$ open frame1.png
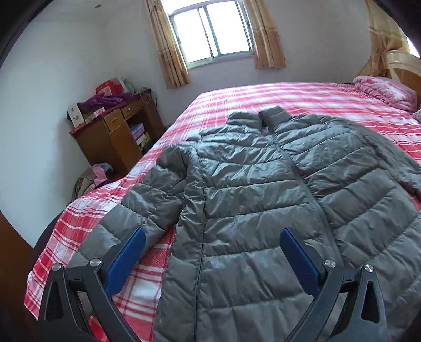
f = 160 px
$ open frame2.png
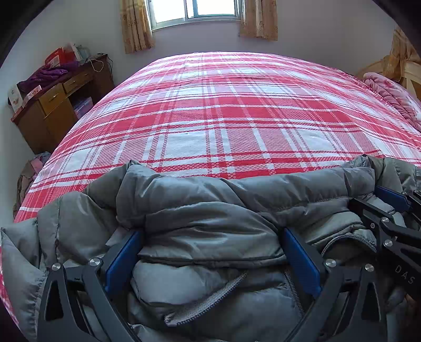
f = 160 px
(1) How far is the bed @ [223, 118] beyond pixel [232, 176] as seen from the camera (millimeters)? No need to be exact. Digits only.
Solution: 61
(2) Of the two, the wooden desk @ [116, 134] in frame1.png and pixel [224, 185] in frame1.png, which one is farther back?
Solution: wooden desk @ [116, 134] in frame1.png
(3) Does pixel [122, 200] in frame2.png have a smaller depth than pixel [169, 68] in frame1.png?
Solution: yes
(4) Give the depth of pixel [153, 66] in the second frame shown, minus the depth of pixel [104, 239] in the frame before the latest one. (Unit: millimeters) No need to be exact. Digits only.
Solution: 366
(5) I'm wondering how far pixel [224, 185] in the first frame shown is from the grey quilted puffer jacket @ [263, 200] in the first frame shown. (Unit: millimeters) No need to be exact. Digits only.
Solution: 71
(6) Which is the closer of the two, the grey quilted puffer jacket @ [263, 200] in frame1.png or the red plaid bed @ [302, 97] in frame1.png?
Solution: grey quilted puffer jacket
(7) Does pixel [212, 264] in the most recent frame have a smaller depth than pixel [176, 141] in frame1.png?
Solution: yes
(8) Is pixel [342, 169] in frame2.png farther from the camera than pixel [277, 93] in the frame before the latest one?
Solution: no
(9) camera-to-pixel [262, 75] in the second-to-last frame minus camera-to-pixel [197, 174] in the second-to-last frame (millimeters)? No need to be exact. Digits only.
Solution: 1496
